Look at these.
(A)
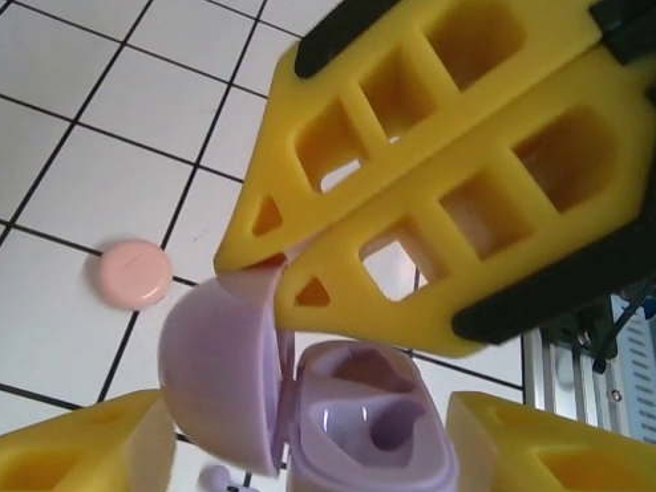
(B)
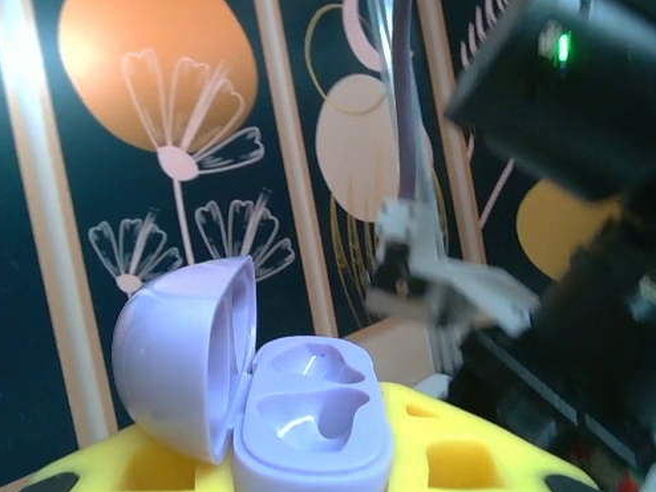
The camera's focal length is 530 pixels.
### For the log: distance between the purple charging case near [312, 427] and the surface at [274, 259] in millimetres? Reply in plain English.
About 675 mm apart.

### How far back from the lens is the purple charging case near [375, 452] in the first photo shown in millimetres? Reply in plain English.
Roughly 68 mm.

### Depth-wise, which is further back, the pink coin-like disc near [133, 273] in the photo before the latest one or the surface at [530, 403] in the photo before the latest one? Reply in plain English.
The surface at [530, 403] in the photo before the latest one is further away.

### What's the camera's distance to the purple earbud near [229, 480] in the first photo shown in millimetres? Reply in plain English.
Around 320 mm.

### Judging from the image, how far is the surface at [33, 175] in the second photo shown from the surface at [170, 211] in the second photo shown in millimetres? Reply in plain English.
About 160 mm apart.

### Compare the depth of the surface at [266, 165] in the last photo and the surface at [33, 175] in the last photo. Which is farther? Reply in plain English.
I think the surface at [266, 165] in the last photo.

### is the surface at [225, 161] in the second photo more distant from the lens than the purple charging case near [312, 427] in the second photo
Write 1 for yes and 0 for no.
1

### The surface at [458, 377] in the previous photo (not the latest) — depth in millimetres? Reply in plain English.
Approximately 410 mm.

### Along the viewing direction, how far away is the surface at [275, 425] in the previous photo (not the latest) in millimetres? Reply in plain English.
About 69 mm.

